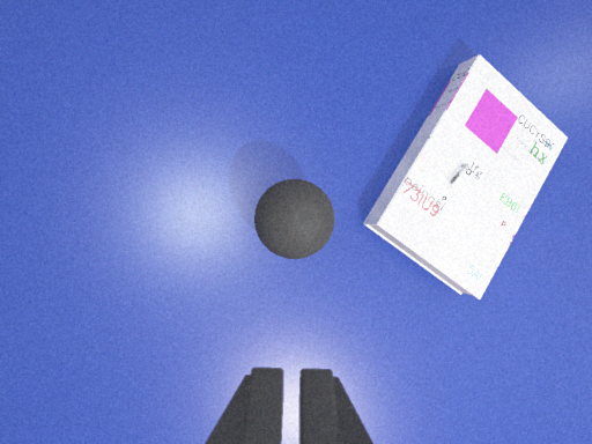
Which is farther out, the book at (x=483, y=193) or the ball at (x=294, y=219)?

The book

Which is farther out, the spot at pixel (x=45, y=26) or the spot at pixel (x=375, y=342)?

The spot at pixel (x=375, y=342)

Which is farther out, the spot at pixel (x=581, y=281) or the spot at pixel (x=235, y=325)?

The spot at pixel (x=581, y=281)

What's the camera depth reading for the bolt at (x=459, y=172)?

Roughly 16.4 inches

